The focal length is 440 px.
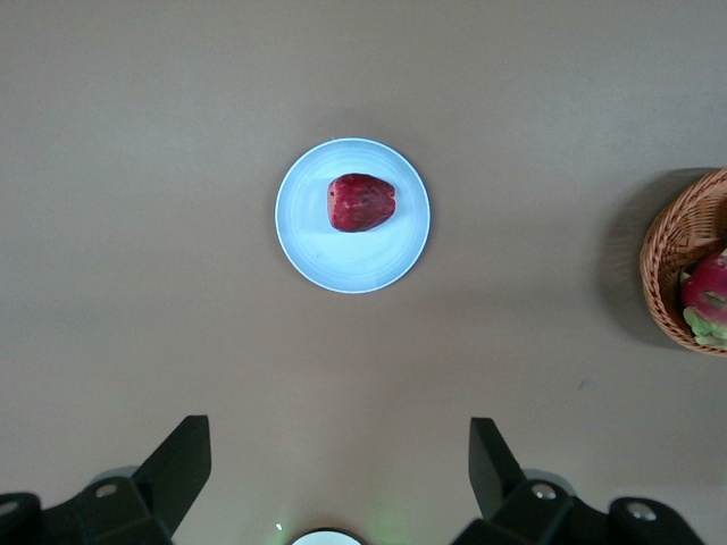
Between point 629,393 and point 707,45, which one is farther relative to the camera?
point 629,393

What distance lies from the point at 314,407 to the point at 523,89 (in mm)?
521

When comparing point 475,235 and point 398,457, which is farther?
point 398,457

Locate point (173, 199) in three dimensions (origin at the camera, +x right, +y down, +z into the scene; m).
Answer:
(-0.260, -0.105, 0.588)

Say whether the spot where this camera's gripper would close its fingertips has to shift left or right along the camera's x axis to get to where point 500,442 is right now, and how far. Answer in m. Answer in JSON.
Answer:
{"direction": "right", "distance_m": 0.050}

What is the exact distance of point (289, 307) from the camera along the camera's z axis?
0.619 metres

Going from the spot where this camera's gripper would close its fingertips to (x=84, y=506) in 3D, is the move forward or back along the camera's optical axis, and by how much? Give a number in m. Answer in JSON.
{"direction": "back", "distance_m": 0.064}

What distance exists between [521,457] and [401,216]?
41.1cm

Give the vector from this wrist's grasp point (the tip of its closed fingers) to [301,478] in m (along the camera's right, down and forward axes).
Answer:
(-0.091, 0.250, 0.516)

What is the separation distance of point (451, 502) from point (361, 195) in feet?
1.640

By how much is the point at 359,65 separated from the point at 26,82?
425mm

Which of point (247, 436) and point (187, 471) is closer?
point (187, 471)

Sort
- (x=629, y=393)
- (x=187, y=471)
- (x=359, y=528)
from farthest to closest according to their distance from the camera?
(x=359, y=528)
(x=629, y=393)
(x=187, y=471)

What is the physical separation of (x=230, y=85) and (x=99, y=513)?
1.827ft

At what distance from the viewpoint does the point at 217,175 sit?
0.581 metres

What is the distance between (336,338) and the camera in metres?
0.629

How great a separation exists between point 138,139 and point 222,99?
12.4cm

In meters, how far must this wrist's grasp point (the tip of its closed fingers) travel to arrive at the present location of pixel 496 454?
0.063

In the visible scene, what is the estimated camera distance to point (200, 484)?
0.465 feet

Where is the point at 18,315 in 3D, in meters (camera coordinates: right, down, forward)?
(-0.500, 0.054, 0.626)

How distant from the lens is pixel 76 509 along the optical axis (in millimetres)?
100

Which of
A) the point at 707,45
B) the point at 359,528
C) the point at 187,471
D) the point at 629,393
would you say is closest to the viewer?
the point at 187,471

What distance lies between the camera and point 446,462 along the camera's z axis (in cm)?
67.0

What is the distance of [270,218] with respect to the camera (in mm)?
593

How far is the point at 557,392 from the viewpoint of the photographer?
64.2 cm

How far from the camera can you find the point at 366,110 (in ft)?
1.839

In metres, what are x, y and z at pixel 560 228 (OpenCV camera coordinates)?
(0.260, -0.065, 0.590)
